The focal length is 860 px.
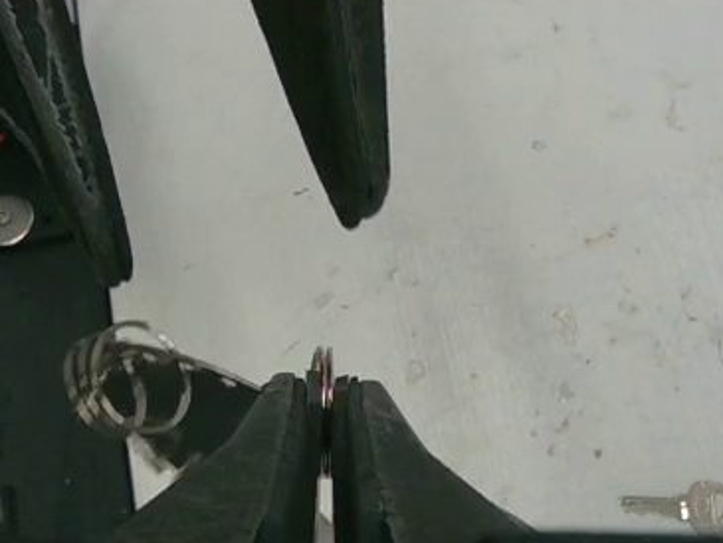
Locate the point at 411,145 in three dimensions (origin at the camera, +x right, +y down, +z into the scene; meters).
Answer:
(0.027, -0.069, 0.473)

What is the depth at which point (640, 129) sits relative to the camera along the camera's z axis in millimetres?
474

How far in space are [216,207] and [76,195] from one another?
347mm

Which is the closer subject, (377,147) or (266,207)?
(377,147)

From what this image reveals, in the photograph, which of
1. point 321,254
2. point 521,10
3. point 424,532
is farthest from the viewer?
point 521,10

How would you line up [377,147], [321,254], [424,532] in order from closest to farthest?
[424,532], [377,147], [321,254]

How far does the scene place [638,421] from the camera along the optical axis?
0.420 metres

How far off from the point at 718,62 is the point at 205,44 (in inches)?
11.46

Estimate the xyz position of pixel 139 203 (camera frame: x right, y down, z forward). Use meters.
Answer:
(-0.120, -0.037, 0.463)

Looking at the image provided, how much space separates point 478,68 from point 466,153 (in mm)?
54

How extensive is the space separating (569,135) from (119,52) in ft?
0.850

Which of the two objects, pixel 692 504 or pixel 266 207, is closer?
pixel 692 504

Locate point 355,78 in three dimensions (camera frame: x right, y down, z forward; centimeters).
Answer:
(-0.1, -2.8, 12.6)

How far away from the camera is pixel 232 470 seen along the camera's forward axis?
97 mm

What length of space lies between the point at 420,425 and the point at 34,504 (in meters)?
0.189

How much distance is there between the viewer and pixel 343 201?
0.136m

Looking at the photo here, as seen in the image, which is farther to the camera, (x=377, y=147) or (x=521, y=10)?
(x=521, y=10)

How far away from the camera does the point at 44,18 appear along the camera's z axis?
11.1 cm

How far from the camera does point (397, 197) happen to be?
0.462 m

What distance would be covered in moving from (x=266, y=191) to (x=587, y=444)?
0.688 ft

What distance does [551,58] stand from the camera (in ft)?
1.609

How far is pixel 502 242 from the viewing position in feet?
1.484

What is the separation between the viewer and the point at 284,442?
109mm
